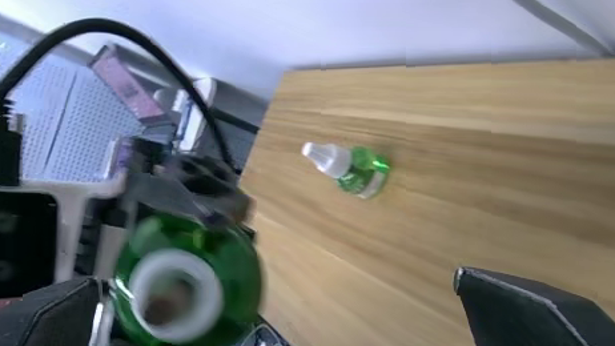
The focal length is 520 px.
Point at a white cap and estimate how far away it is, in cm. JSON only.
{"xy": [326, 159], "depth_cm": 47.0}
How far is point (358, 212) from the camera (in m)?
0.534
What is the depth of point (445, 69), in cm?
48.0
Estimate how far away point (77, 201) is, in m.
0.206
